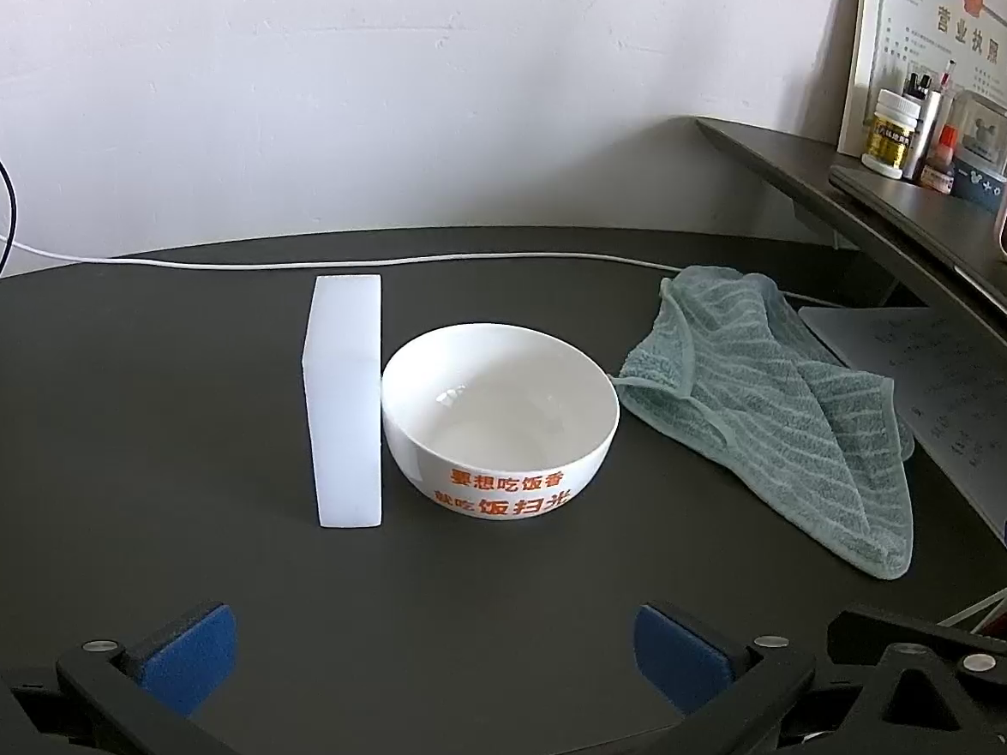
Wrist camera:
The object referred to as the white sponge block is roughly twelve centimetres long.
The raised shelf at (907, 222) is at a depth of thirty-three centimetres.
Edge to edge, the white sponge block spans three centimetres.
The crumpled green striped cloth at (778, 410) and the raised shelf sit about seventeen centimetres from each other.
distance from the white bowl at (500, 419) to the dark table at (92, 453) is roughly twenty-four centimetres
